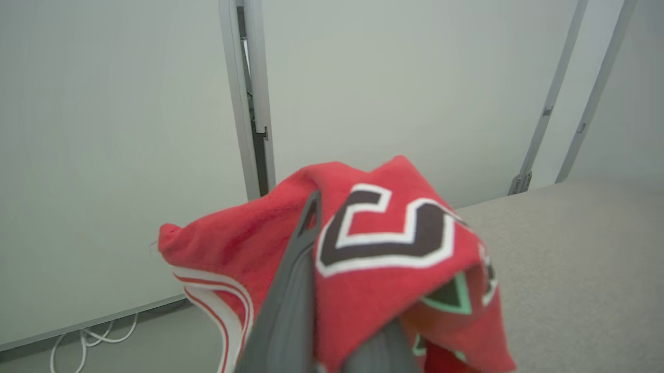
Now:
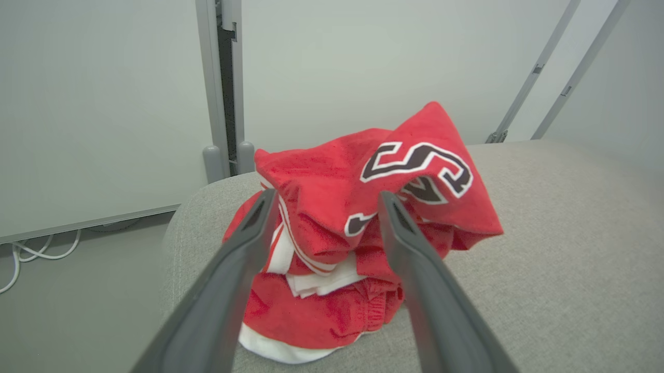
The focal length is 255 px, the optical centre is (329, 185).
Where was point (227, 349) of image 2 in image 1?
on the gripper
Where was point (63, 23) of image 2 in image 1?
[134, 149]
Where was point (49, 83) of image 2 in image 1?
[122, 194]
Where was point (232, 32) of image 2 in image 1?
[264, 133]
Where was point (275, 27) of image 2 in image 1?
[298, 125]
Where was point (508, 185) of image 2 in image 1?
[532, 246]
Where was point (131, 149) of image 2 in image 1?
hidden
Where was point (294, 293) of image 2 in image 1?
out of view
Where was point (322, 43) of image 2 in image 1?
[339, 129]
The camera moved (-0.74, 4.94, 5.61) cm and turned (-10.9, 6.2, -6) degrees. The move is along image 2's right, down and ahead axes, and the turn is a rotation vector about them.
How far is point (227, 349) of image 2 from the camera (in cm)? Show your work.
In image 1: it moves with the camera, so can't triangulate
Depth: about 6.2 cm
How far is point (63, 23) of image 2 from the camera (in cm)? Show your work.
In image 1: (134, 149)
Lens distortion: too large to triangulate
Depth: about 35.9 cm
